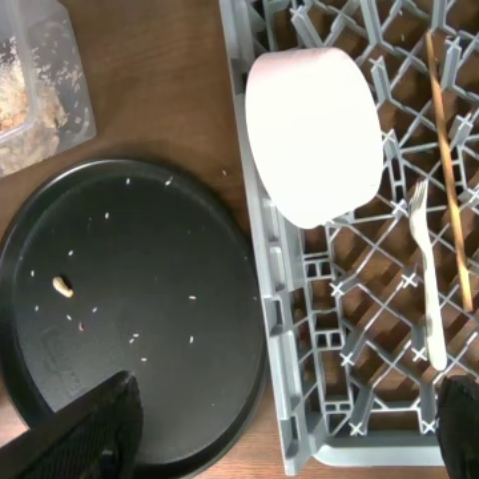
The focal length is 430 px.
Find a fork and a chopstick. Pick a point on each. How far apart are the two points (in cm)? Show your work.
Fork: pixel (437, 354), depth ≈ 36.6 cm
Chopstick: pixel (429, 37), depth ≈ 37.4 cm
Offset across the image ≈ 27.3 cm
Depth offset = 37.4 - 36.6 = 0.8 cm
Straight-line distance = √(offset across the image² + depth offset²) = √(27.3² + 0.8²) = 27.3 cm
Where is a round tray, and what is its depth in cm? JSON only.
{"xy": [124, 228], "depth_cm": 48.2}
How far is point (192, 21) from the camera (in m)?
0.46
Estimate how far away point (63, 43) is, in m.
0.47
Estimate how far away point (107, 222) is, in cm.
48.9
